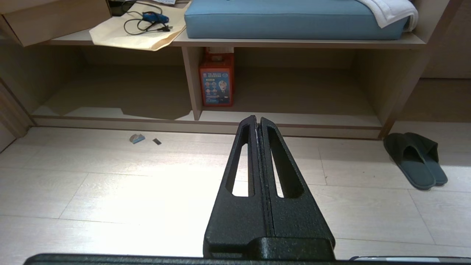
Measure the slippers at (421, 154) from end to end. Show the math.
True size: about 18.7 cm
Edge pixels: (401, 171), (437, 143)
Size in pixels = sqrt((437 - 401)^2 + (171 - 143)^2) = 46 px
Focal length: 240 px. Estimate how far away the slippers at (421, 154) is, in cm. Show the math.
Depth = focal length * true size / size in pixels = 240 * 18.7 / 46 = 97.6 cm
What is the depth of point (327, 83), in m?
1.237
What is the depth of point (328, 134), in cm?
105.1
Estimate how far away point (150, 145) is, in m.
1.050
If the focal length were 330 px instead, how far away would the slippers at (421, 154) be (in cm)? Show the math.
Depth = focal length * true size / size in pixels = 330 * 18.7 / 46 = 134.2 cm
